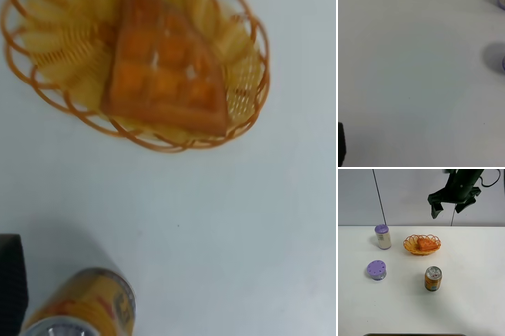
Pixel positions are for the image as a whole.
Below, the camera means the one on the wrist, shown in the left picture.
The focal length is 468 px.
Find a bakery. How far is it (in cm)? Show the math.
Pixel: (163, 66)
Edges: (116, 50), (222, 74)
Apparent size = √((222 − 116)² + (74 − 50)²) = 109 px
Real size ≈ 7.5 cm
Distance = focal length × real size ÷ apparent size = 468 × 7.5 ÷ 109 = 32.2 cm
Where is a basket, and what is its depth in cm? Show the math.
Pixel: (39, 39)
Edges: (6, 59), (268, 59)
Apparent size = 268 − 6 = 262 px
Real size ≈ 19.2 cm
Distance = focal length × real size ÷ apparent size = 468 × 19.2 ÷ 262 = 34.3 cm
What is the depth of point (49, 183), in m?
0.356
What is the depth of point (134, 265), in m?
0.360
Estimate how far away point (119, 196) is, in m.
0.356
